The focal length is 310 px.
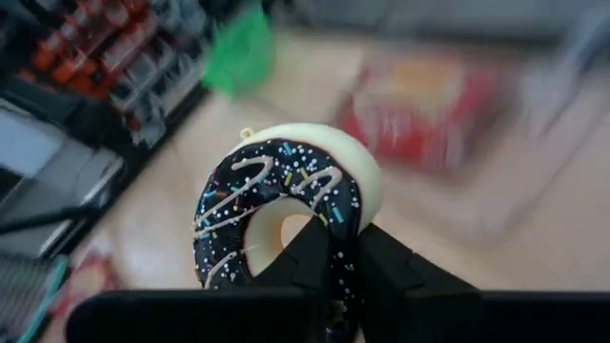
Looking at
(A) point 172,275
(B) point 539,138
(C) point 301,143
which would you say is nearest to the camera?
(C) point 301,143

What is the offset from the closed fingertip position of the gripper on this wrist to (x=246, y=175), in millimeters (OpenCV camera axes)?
(-32, -17, 1)

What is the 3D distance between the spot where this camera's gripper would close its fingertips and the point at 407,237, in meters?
0.134

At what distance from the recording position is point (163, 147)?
62.1 cm

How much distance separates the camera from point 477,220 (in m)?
0.201

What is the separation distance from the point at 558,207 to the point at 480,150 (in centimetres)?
5.9

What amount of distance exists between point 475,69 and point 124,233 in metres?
0.554

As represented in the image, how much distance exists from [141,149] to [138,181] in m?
0.065

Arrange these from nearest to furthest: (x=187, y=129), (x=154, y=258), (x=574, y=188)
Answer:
1. (x=574, y=188)
2. (x=154, y=258)
3. (x=187, y=129)

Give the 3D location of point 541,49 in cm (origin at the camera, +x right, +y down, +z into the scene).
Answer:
(17.4, -9.1, 22.5)

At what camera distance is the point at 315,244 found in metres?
0.079

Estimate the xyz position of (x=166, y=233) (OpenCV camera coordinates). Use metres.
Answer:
(-0.198, 0.087, 0.433)

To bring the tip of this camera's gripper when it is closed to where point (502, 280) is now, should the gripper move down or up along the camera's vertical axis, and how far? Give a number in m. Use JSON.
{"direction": "down", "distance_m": 0.044}

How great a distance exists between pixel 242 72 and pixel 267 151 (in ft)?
1.417

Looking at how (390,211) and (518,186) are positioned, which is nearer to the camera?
(518,186)

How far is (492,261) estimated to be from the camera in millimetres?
184

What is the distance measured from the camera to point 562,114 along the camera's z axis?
20.3 centimetres

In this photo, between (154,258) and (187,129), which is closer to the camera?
(154,258)

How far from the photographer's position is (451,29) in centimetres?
28.6

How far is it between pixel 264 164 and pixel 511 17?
0.260 m

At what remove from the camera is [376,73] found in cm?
31.4

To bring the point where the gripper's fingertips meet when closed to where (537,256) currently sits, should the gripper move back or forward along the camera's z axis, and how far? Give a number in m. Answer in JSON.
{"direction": "forward", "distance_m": 0.063}

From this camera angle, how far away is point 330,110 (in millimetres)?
354

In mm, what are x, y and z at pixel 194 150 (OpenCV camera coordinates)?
(-190, -37, 525)

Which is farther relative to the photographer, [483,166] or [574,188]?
[483,166]

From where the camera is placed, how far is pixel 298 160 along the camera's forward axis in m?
0.101

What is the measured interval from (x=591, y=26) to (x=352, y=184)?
23.5 cm
